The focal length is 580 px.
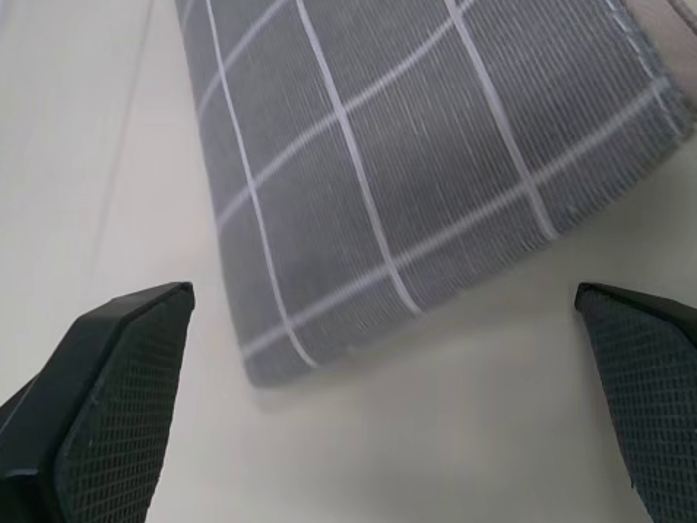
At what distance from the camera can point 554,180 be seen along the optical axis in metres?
0.095

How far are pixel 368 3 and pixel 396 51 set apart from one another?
0.017m

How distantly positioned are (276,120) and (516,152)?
73 millimetres

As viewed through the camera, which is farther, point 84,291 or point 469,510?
point 84,291

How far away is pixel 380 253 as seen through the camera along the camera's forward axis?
12.1 cm

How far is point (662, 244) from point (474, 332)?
3.6 centimetres

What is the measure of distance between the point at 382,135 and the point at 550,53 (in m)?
0.039

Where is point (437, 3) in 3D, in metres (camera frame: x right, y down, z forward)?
(0.018, -0.051, 0.113)

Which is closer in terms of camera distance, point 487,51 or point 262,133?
point 487,51

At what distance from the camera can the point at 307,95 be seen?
14.1cm

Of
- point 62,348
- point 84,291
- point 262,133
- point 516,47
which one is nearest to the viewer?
point 62,348

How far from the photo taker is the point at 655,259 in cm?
9.0

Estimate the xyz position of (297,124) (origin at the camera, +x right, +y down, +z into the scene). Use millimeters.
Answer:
(-13, -34, 143)

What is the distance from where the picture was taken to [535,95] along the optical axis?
0.096 metres

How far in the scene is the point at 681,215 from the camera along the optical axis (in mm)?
87

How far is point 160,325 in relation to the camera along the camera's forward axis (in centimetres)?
8.5

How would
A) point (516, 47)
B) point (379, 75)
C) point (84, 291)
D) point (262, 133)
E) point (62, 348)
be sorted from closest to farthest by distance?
point (62, 348)
point (516, 47)
point (379, 75)
point (262, 133)
point (84, 291)

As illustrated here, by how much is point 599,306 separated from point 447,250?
29 millimetres

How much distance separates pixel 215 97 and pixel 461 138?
0.095 meters

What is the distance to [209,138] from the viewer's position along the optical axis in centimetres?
17.6

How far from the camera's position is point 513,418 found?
0.105 meters

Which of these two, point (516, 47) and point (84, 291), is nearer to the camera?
point (516, 47)

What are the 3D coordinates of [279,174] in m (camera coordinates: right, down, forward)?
(-0.018, -0.022, 0.148)
